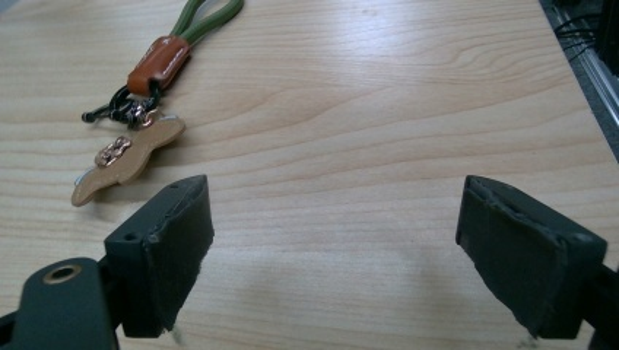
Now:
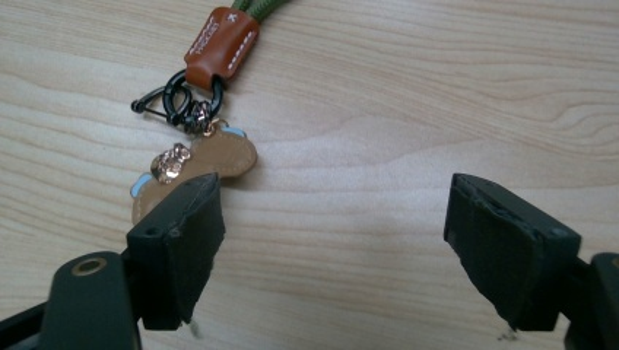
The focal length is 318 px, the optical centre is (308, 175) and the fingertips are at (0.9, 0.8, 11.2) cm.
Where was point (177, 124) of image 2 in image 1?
[121, 124]
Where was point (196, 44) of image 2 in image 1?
[138, 65]
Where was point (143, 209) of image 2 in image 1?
[83, 193]
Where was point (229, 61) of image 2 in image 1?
[164, 70]
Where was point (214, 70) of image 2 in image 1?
[150, 76]
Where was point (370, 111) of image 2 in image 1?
[289, 86]
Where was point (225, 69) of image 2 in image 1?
[160, 75]
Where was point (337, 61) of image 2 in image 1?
[258, 59]
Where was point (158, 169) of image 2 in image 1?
[100, 158]
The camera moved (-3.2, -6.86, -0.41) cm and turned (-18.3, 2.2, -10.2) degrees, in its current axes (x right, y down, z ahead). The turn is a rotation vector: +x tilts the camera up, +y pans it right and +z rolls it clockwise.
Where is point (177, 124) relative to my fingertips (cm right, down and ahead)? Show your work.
Match in image 1: (121, 124)
Lens distortion: small
With the camera's turn undone = (121, 124) rotated by (18.3, -2.2, 10.2) degrees = (101, -33)
Parallax in y = -33 - 124 = -157 px
Pixels from centre = -33 - 175 = -208 px
Depth = (focal length * move down - pixels from centre * move ahead) / parallax = (318 * (-6.86) - (-208) * (-0.41)) / (-157) = (-2181.48 - 85.28) / (-157) = -2266.76 / (-157) = 14.4 cm
Right of the camera = (x - centre x) * depth / focal length = (177 - 308) * 14.4 / 318 = -5.9 cm
Down from the camera = (y - centre y) * depth / focal length = (124 - 175) * 14.4 / 318 = -2.3 cm
Offset = (right, down, depth) - fingertips = (-5.9, -2.3, 14.4) - (0.9, 0.8, 11.2) = (-6.8, -3.1, 3.2) cm
Between the fingers? no
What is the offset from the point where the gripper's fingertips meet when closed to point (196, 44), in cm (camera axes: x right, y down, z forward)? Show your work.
Match in image 1: (138, 65)
Lens distortion: small
With the camera's turn undone = (138, 65) rotated by (18.3, -2.2, 10.2) degrees = (122, -112)
Parallax in y = -112 - 44 = -156 px
Pixels from centre = -112 - 175 = -287 px
Depth = (focal length * move down - pixels from centre * move ahead) / parallax = (318 * (-6.86) - (-287) * (-0.41)) / (-156) = (-2181.48 - 117.67) / (-156) = -2299.15 / (-156) = 14.7 cm
Right of the camera = (x - centre x) * depth / focal length = (196 - 308) * 14.7 / 318 = -5.2 cm
Down from the camera = (y - centre y) * depth / focal length = (44 - 175) * 14.7 / 318 = -6.1 cm
Offset = (right, down, depth) - fingertips = (-5.2, -6.1, 14.7) - (0.9, 0.8, 11.2) = (-6.1, -6.9, 3.5) cm
Between the fingers? no
